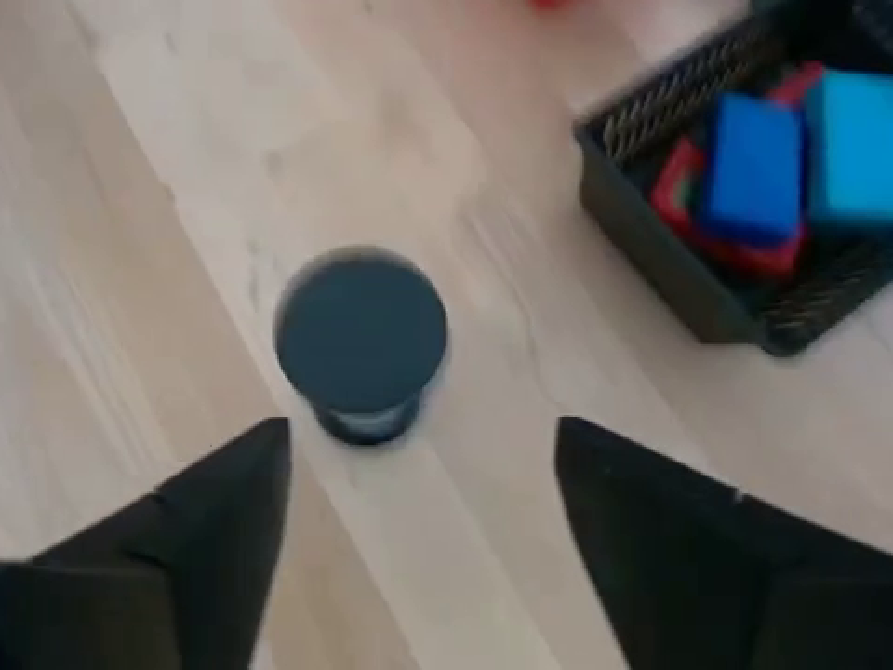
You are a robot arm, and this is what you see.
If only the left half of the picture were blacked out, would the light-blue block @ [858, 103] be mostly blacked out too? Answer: no
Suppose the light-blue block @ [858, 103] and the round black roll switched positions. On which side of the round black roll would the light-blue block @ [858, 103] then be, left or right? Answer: left
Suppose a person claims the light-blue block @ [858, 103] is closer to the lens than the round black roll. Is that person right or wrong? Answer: wrong
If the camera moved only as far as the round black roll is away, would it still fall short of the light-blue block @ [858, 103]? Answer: yes
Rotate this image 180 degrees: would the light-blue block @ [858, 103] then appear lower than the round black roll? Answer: yes
